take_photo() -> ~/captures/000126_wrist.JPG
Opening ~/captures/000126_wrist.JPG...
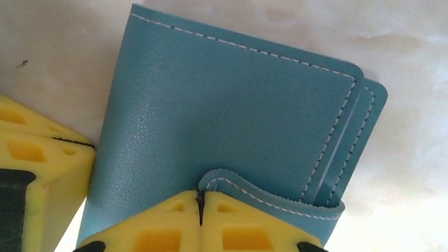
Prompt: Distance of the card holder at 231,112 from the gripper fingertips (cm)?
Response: 3.1 centimeters.

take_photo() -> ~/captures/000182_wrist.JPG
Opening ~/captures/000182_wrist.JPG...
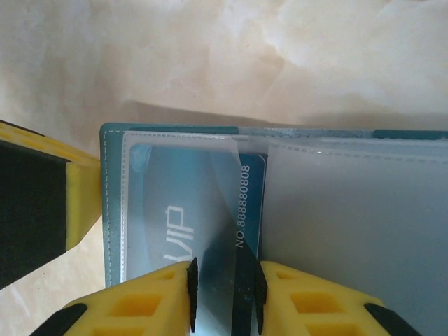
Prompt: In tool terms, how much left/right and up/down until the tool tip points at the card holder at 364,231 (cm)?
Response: 3.8 centimeters right, 2.4 centimeters up.

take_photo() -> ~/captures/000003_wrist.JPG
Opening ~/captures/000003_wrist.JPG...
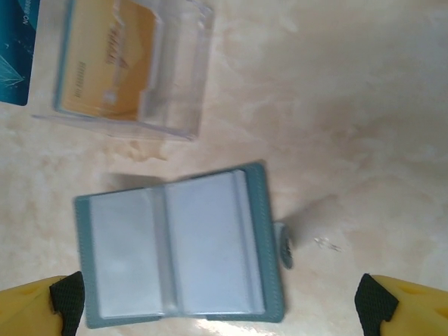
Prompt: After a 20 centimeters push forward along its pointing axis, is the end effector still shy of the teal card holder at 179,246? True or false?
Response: False.

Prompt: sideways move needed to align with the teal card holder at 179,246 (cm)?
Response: 2.9 centimeters left.

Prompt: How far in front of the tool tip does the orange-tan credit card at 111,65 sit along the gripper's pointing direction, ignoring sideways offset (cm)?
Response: 16.0 centimeters.

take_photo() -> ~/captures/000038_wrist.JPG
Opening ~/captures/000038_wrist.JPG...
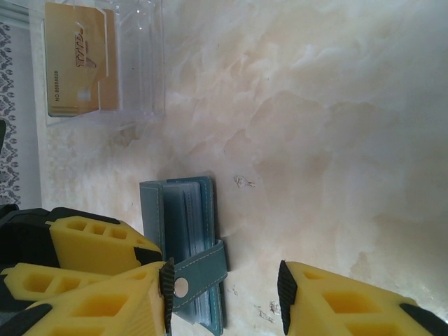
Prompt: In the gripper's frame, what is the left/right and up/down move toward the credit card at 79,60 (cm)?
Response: 12.7 centimeters left, 5.6 centimeters up.

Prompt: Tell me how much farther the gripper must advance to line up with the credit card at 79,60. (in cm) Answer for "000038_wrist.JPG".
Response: 18.9 centimeters.

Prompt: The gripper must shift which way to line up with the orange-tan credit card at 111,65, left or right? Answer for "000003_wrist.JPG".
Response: Left.

